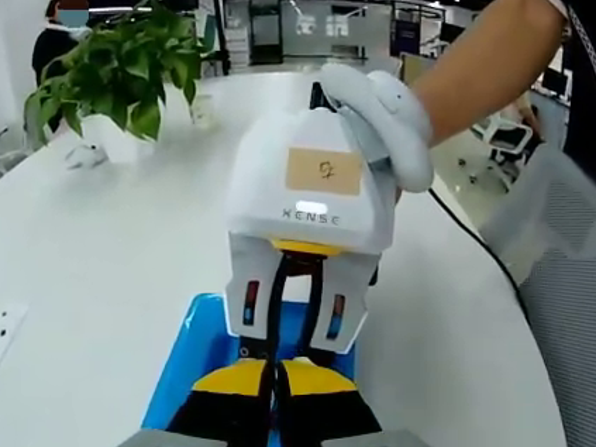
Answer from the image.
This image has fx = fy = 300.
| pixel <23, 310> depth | 23.1 cm. |
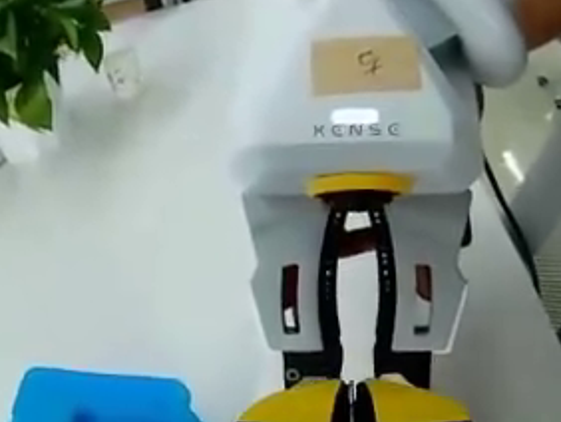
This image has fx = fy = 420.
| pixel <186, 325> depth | 30.4 cm. |
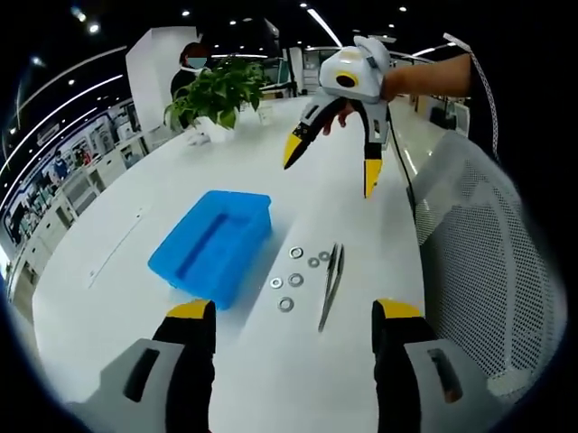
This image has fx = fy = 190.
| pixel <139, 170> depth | 63.5 cm. |
